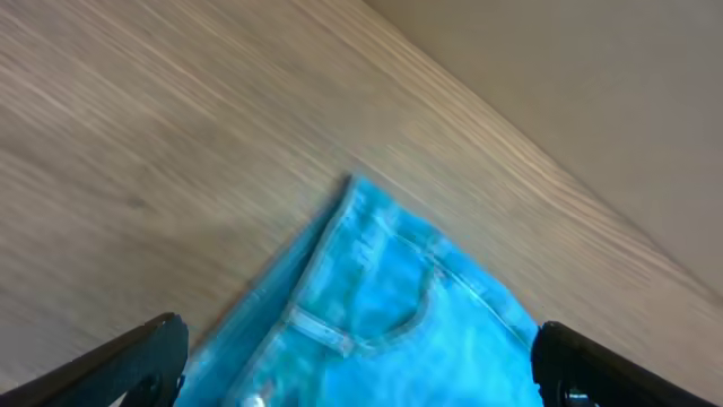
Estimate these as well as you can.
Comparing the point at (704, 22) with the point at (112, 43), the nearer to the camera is the point at (704, 22).
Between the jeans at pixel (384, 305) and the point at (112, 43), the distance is 28 cm.
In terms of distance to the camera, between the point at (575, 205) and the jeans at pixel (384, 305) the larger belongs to the point at (575, 205).
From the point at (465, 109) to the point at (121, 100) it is 29 cm.
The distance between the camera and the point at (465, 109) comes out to 35 cm.
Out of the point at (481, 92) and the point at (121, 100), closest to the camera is the point at (121, 100).
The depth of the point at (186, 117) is 27 cm.
